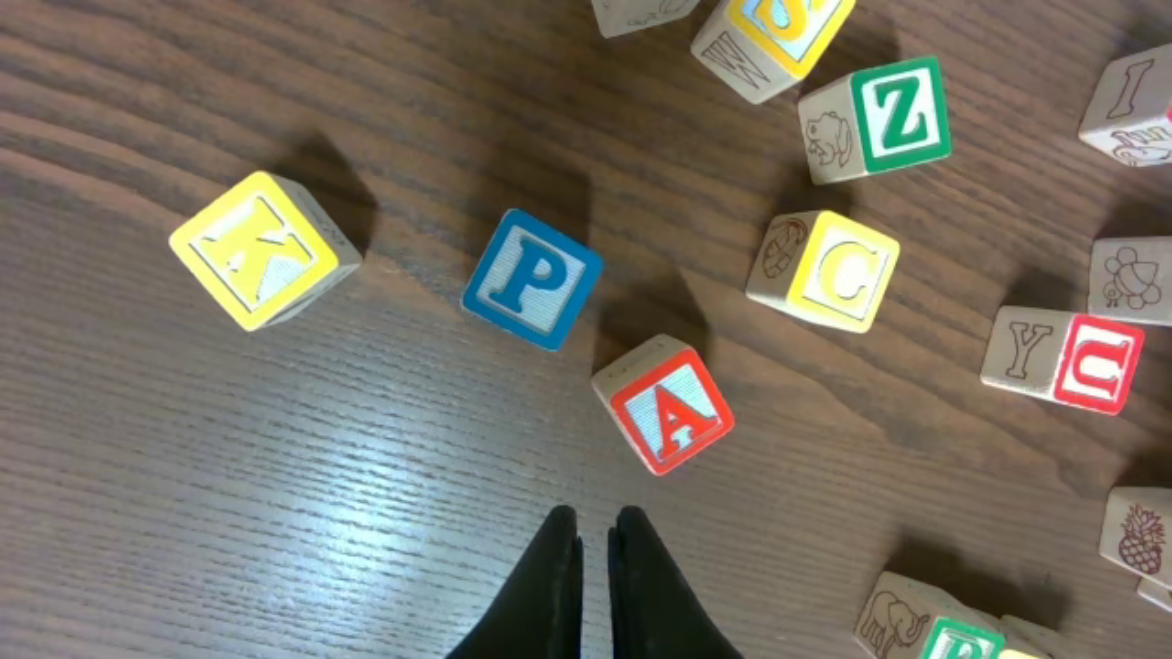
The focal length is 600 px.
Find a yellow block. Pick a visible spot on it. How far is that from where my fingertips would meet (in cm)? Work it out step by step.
Where the fingertips would meet: pixel (584, 540), depth ≈ 9.5 cm
Yellow block: pixel (852, 255), depth ≈ 17.6 cm
Forward = object depth − fingertip depth = 17.6 − 9.5 = 8.1 cm
Right of the fingertips ≈ 7.9 cm
Down from the fingertips ≈ -5.6 cm
Total distance = √(forward² + right² + down²) = √(8.1² + 7.9² + (-5.6)²) = 12.6 cm
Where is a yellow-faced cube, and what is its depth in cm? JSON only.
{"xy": [262, 248], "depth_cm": 14.9}
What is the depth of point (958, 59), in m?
0.207
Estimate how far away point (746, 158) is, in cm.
19.8
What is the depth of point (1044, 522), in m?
0.237
